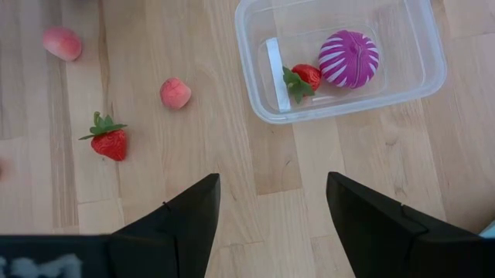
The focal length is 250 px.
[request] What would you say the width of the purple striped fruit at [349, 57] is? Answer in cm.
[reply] about 5.4 cm
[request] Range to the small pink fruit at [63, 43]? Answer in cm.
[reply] about 25.1 cm
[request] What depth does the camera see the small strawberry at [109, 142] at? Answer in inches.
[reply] about 9.4 in
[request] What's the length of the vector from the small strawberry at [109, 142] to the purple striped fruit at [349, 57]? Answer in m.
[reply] about 0.240 m
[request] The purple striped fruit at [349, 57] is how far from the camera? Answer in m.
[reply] about 0.227 m
